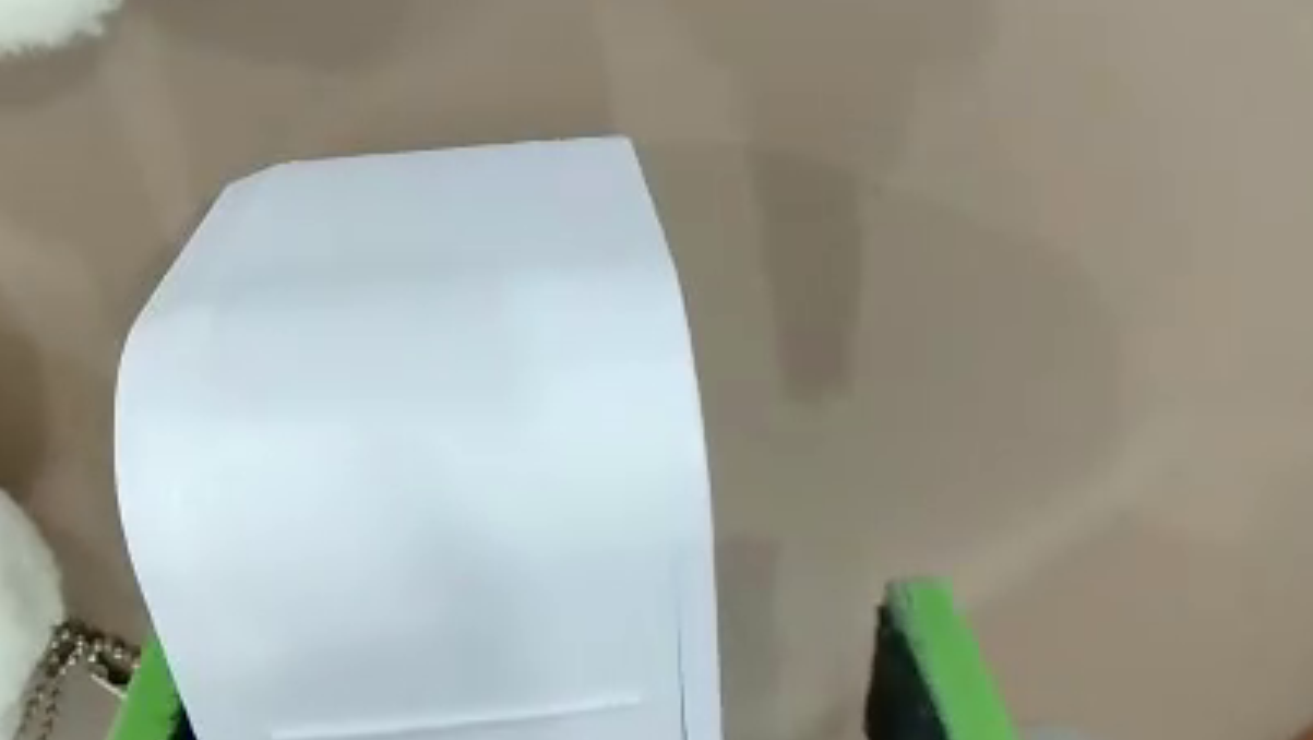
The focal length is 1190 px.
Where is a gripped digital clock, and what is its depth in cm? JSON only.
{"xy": [430, 607], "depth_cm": 9.2}
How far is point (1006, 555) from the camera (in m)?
0.173
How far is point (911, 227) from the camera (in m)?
0.152
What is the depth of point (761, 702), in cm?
18.4
